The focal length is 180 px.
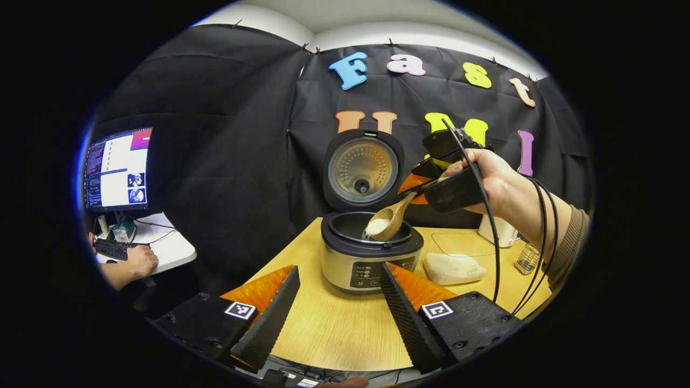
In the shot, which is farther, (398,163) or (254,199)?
(254,199)

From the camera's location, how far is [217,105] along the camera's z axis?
0.51 m

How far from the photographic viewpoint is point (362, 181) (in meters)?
0.45

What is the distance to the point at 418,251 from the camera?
26.8 cm

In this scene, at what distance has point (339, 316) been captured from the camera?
228mm

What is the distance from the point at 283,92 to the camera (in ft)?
2.52

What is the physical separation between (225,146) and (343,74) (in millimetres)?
795

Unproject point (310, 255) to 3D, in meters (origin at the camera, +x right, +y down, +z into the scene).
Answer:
(-0.095, 0.193, 0.456)

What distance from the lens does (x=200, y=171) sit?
55.0 centimetres

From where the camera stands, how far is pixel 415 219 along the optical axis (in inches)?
29.77

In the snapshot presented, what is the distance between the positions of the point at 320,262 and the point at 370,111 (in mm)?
789

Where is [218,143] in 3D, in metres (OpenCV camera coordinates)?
(-0.572, -0.269, 0.585)

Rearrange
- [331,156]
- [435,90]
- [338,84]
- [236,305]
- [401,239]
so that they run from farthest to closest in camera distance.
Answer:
[338,84] → [435,90] → [331,156] → [401,239] → [236,305]

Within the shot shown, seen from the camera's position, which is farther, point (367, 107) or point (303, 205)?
point (303, 205)

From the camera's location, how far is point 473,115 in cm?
54.7

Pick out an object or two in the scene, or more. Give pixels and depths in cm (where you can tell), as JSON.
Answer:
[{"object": "small wire basket", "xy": [527, 258]}, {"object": "monitor", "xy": [116, 170]}, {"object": "white upright container", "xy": [498, 229]}, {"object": "inner pot", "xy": [350, 226], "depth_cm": 39.6}, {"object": "wooden spoon", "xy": [387, 220]}, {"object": "rice cooker", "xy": [371, 264], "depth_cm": 25.3}]

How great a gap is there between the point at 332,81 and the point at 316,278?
108.6cm

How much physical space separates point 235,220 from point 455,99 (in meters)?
1.27
